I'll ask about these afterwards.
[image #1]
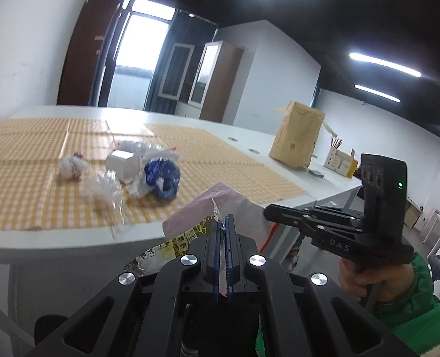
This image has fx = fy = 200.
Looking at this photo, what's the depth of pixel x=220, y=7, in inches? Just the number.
103.3

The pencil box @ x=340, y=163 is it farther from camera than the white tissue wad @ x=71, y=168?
Yep

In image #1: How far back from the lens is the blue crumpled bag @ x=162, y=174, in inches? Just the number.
15.6

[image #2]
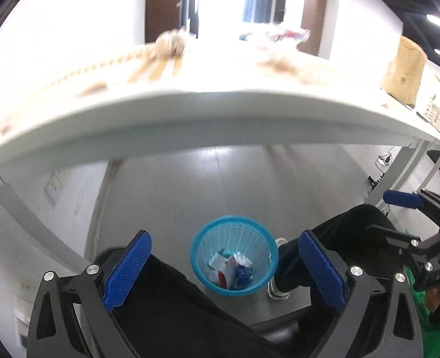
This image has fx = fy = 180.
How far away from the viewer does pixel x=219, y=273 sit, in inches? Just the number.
22.9

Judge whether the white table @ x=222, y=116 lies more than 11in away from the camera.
Nope

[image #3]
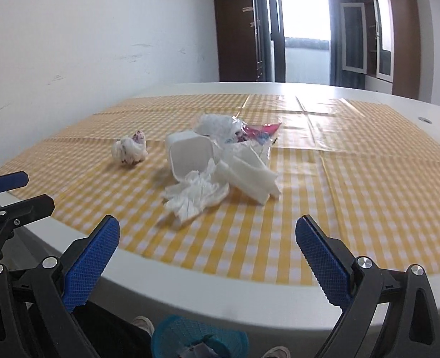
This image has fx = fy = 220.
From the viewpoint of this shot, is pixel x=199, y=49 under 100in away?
Yep

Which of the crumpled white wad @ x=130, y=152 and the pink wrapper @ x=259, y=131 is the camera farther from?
crumpled white wad

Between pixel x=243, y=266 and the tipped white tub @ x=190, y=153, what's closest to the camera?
pixel x=243, y=266

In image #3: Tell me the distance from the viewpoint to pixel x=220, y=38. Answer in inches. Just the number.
83.2

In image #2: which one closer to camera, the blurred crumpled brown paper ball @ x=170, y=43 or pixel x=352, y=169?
blurred crumpled brown paper ball @ x=170, y=43

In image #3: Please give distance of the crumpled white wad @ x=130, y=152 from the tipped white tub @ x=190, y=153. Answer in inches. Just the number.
4.8

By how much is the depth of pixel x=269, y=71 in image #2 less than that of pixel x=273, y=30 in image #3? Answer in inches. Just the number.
101.0

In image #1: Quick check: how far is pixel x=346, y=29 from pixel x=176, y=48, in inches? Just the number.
113.0

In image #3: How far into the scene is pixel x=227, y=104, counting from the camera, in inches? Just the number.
27.1

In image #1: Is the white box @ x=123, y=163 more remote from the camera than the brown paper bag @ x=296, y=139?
Nope

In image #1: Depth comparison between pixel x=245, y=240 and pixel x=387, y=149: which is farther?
pixel x=387, y=149

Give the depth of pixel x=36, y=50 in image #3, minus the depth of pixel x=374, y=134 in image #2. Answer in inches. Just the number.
10.7

